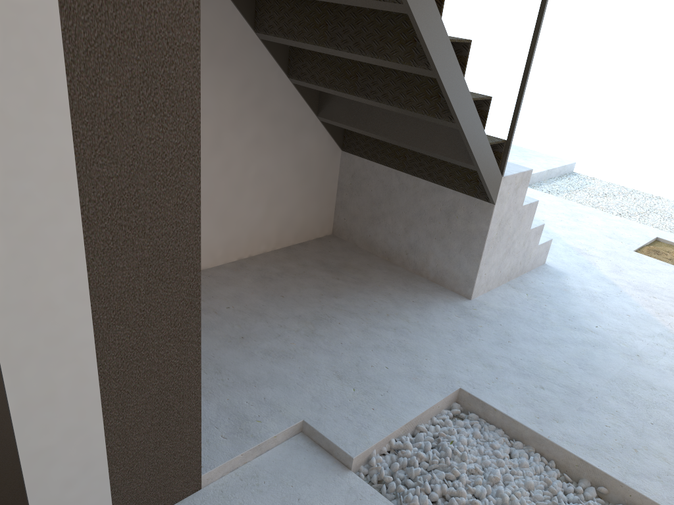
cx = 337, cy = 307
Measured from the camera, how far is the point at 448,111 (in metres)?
2.54

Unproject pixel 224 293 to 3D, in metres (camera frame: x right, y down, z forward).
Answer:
(-0.60, -0.07, 3.11)

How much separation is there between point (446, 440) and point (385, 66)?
1.60 m

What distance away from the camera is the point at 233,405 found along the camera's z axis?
2314mm

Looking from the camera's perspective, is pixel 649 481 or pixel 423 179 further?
pixel 423 179

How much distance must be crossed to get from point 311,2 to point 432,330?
1655 mm

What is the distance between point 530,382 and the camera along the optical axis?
269 centimetres

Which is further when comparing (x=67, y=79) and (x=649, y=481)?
(x=649, y=481)

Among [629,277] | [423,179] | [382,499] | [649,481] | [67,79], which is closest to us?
[67,79]

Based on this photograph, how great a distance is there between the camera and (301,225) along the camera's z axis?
3.77 metres

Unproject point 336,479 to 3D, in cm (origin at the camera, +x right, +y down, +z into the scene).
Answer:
(0, 62, 211)

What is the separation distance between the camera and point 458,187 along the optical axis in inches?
126

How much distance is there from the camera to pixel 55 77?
1135 mm

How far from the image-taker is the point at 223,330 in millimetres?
2789

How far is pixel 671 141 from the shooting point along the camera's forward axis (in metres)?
13.3

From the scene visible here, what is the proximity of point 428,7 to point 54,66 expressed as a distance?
142 cm

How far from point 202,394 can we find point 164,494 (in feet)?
1.77

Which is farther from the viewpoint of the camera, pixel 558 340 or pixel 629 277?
pixel 629 277

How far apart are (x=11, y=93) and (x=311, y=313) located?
6.67 ft

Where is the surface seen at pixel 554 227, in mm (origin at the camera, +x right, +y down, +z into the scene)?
(1755, -648, 4688)

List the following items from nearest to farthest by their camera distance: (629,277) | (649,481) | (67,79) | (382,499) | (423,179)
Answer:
(67,79) < (382,499) < (649,481) < (423,179) < (629,277)

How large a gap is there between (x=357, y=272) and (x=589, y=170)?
787 centimetres

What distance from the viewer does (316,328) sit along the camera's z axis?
290 centimetres
